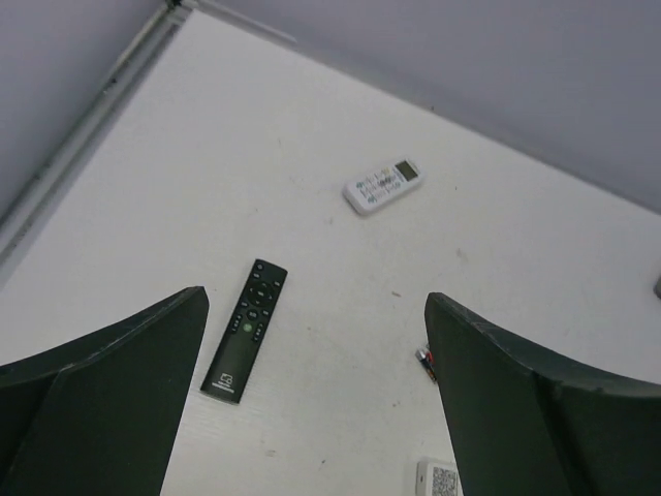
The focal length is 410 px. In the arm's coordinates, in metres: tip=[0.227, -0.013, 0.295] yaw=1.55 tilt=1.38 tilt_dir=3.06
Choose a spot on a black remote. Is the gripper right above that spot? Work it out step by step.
Black remote: pixel (228, 374)
Going straight down, the gripper lands at: (231, 398)
Error right in the picture ≈ -0.005 m
Error up in the picture ≈ 0.022 m
Picture right, in the arm's axes = (cos(yaw), sin(yaw)) = (cos(1.55), sin(1.55)) = (0.021, 1.000)
Picture up, in the arm's axes = (-sin(yaw), cos(yaw)) = (-1.000, 0.021)
Move = error right × picture right + error up × picture up = -0.005 × (0.021, 1.000) + 0.022 × (-1.000, 0.021) = (-0.022, -0.005) m
New position = tip + move = (0.227, -0.013) + (-0.022, -0.005) = (0.205, -0.018) m
Length of the move = √((-0.022)² + (-0.005)²) = 0.023 m
Lined up (within 0.02 m)? 0.023 ≥ 0.02, so no
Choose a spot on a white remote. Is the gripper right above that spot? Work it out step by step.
White remote: pixel (373, 190)
Going straight down, the gripper lands at: (231, 398)
Error right in the picture ≈ 0.150 m
Error up in the picture ≈ 0.270 m
Picture right, in the arm's axes = (cos(yaw), sin(yaw)) = (cos(1.55), sin(1.55)) = (0.021, 1.000)
Picture up, in the arm's axes = (-sin(yaw), cos(yaw)) = (-1.000, 0.021)
Move = error right × picture right + error up × picture up = 0.150 × (0.021, 1.000) + 0.270 × (-1.000, 0.021) = (-0.267, 0.156) m
New position = tip + move = (0.227, -0.013) + (-0.267, 0.156) = (-0.040, 0.143) m
Length of the move = √((-0.267)² + 0.156²) = 0.309 m
Lined up (within 0.02 m)? 0.309 ≥ 0.02, so no
